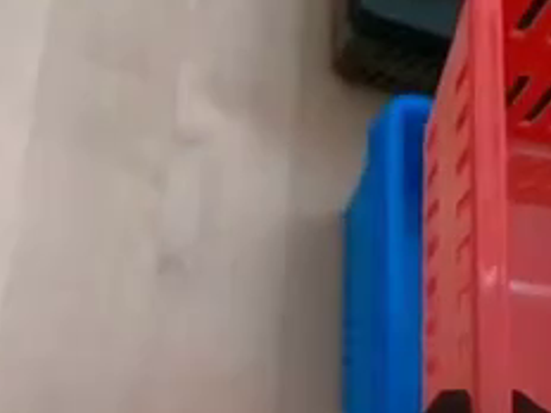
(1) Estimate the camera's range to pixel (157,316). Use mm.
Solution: Approximately 274 mm
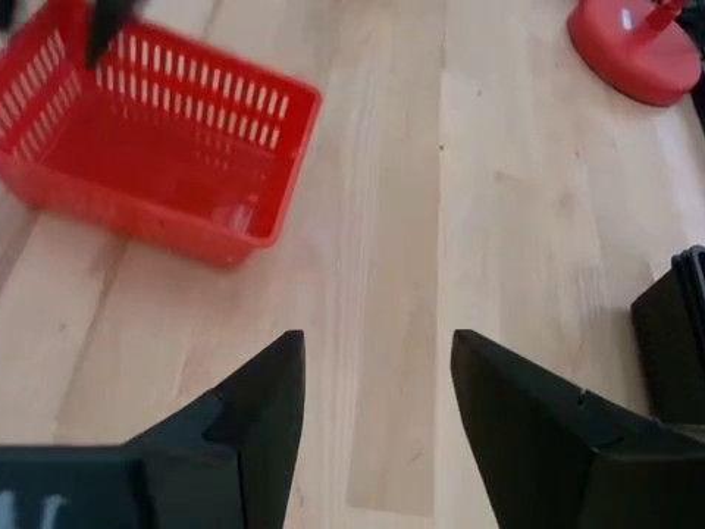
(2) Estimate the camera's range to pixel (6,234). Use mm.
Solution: Approximately 237 mm
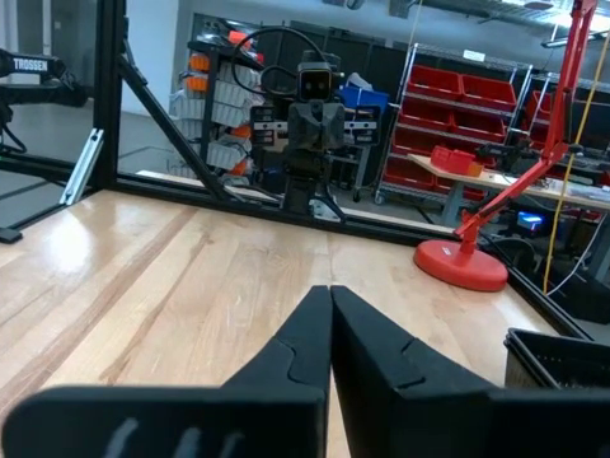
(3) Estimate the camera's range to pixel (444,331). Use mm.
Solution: Approximately 493 mm
